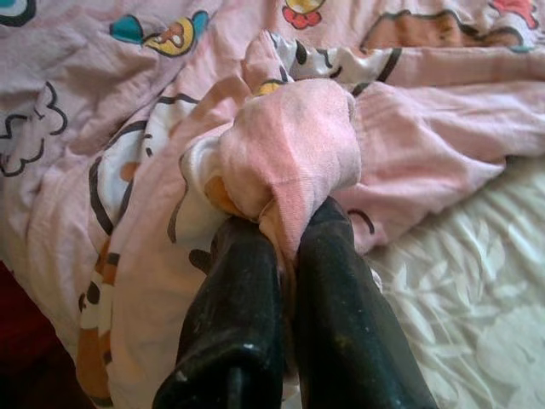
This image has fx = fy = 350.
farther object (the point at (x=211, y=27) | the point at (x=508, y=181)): The point at (x=211, y=27)
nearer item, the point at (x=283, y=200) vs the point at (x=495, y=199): The point at (x=283, y=200)
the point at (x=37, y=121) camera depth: 375 millimeters
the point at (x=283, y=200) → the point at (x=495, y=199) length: 357 millimeters
